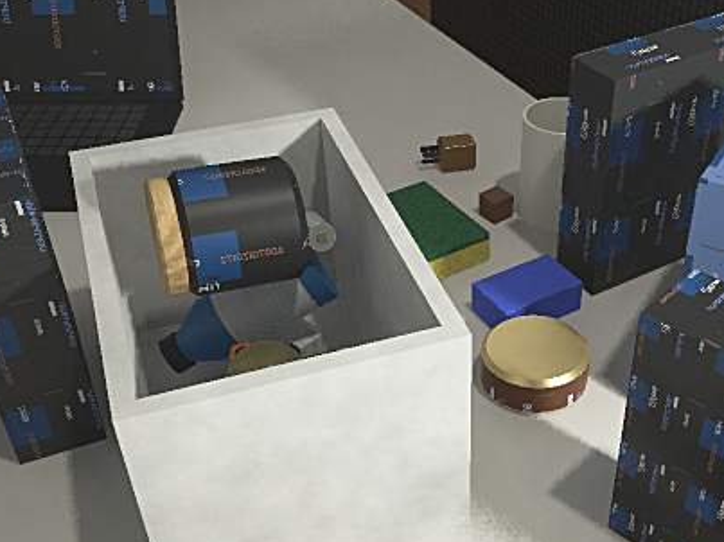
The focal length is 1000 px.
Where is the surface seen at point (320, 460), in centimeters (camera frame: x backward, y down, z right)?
(-59.0, 11.3, -2.4)

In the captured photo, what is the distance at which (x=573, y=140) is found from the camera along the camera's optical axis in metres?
0.813

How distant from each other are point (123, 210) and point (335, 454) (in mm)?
300

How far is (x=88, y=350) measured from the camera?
844 mm

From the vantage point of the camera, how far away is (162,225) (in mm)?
658

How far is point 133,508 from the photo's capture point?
0.702 meters

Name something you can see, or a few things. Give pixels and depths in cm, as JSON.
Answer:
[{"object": "can", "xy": [534, 363], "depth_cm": 74.4}, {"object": "box", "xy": [2, 270], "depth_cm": 65.5}, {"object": "block", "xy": [527, 291], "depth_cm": 82.4}, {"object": "sponge", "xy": [441, 228], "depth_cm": 90.7}]

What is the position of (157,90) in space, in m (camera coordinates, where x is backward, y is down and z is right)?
(-1.181, -0.204, -0.230)

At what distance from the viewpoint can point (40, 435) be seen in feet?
2.412

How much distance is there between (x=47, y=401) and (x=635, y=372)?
41.0cm

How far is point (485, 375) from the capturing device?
759 millimetres

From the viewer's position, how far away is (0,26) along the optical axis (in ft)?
3.863

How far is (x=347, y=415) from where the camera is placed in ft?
1.887
